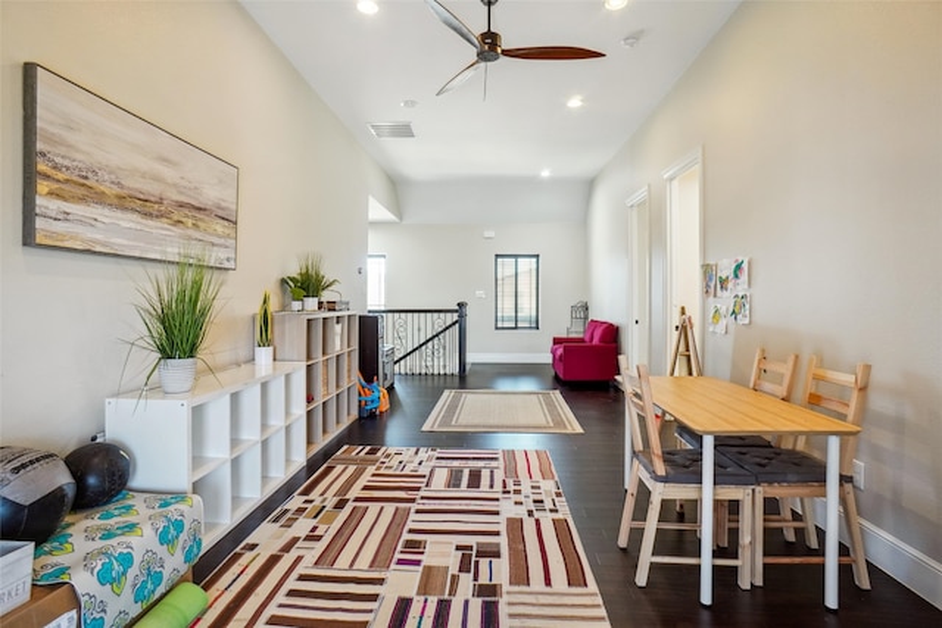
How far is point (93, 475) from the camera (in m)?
1.73
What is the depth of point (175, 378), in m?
2.16
